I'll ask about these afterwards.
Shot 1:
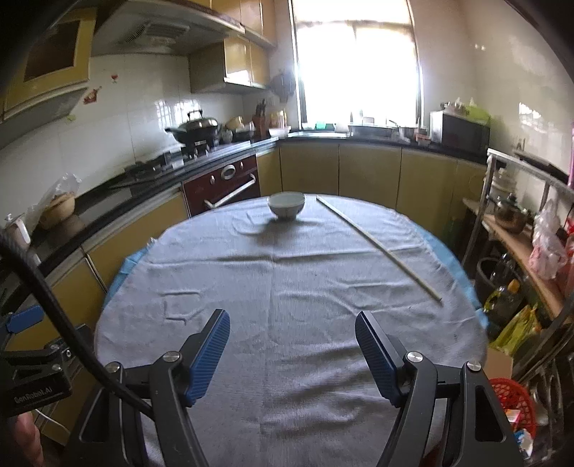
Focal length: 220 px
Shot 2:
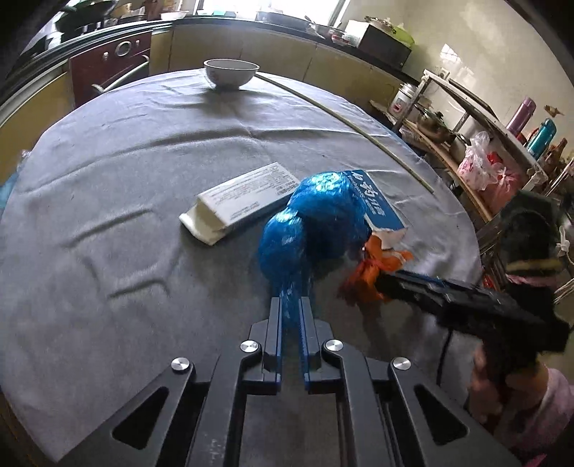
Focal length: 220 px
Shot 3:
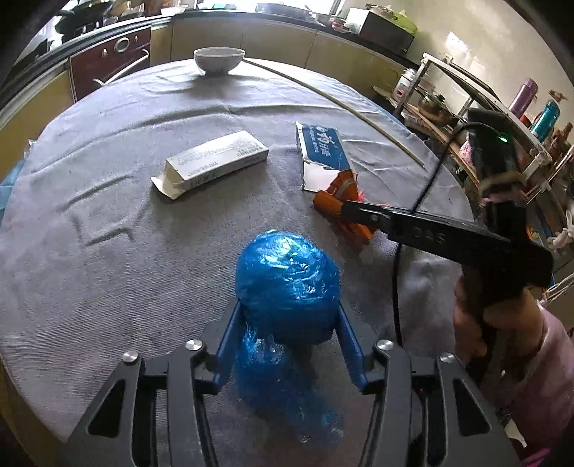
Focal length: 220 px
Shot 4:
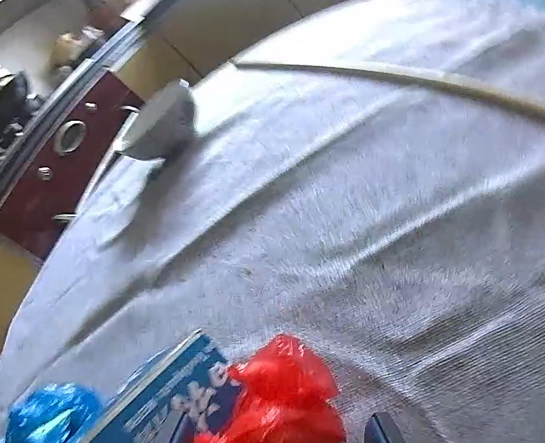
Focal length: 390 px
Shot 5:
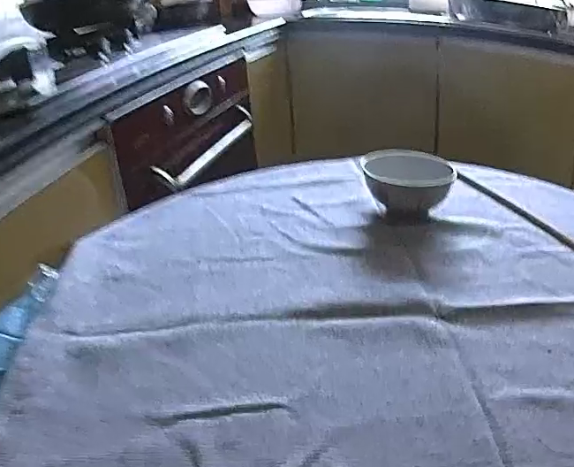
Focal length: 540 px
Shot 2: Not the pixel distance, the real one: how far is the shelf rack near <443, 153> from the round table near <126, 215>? 109.3 centimetres
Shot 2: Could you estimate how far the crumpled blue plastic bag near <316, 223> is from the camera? 15.7 centimetres
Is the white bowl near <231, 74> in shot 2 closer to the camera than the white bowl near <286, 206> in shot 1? yes
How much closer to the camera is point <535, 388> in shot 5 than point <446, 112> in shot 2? 57.5 centimetres
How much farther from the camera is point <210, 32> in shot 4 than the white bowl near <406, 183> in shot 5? 62.4 centimetres
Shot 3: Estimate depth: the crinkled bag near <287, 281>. 10.4 centimetres
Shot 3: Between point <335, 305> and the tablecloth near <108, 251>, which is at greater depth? the tablecloth near <108, 251>
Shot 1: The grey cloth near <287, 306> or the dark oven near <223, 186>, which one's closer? the grey cloth
